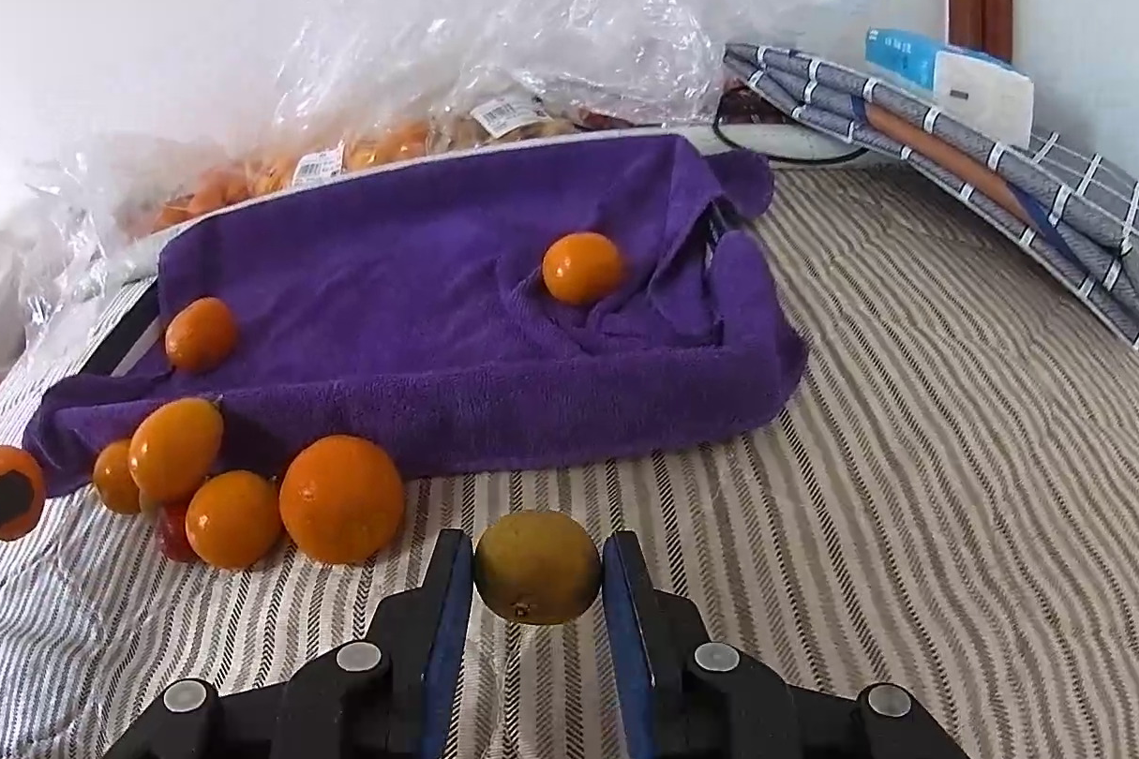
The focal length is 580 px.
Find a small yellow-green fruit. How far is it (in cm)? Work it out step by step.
Position in the image: (538, 567)
Edges: (474, 567), (600, 567)
Span in the image = 600 - 474 = 126 px
True span: about 2.5 cm
Depth = focal length * true span / span in the image = 580 * 2.5 / 126 = 11.5 cm
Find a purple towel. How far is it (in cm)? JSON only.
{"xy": [414, 289], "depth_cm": 28.2}
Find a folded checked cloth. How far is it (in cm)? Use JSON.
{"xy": [996, 176], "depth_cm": 21.4}
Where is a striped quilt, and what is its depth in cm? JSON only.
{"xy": [949, 513], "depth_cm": 14.7}
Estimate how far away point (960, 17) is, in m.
0.373
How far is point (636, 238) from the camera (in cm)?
27.3
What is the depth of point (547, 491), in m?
0.186
